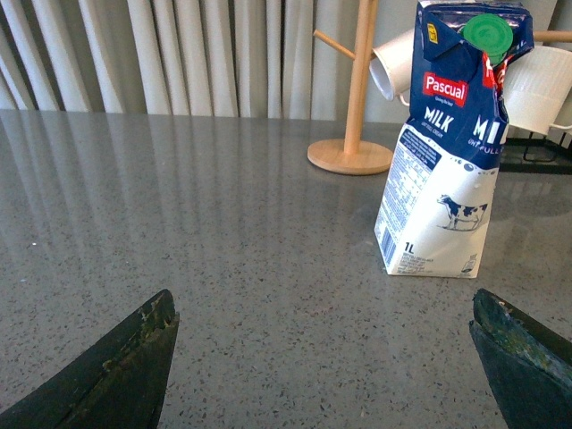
the green cap located at (485,30) distance along gripper axis	16.7 centimeters
the small white cup located at (390,69) in-plane gripper correction	11.9 centimeters right; 1.2 centimeters up
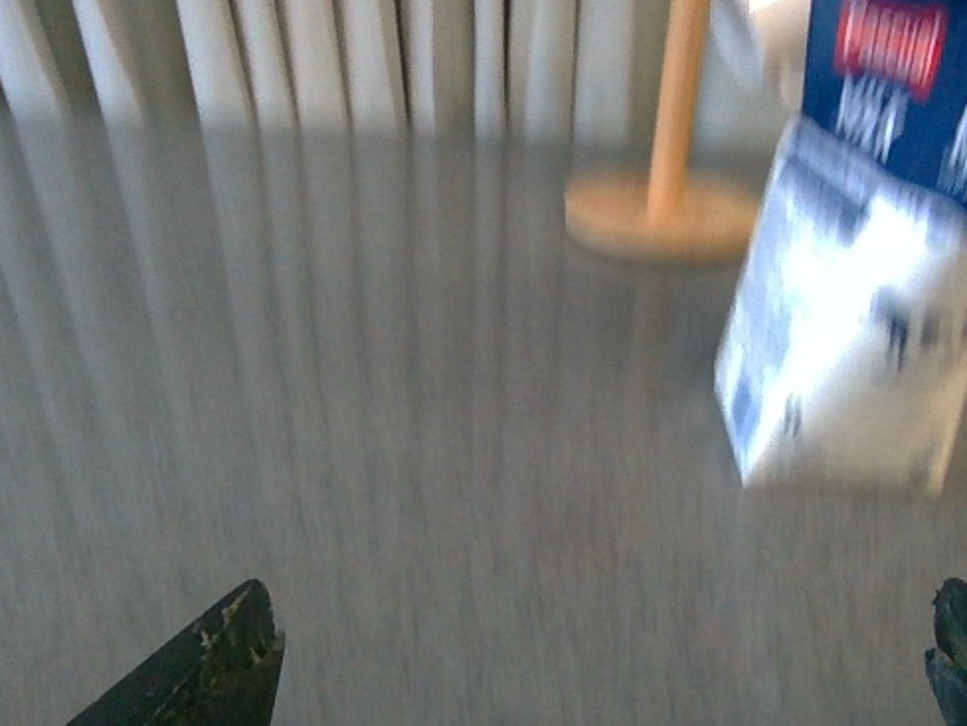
the wooden mug tree located at (667,216) distance along gripper axis	41.0 centimeters
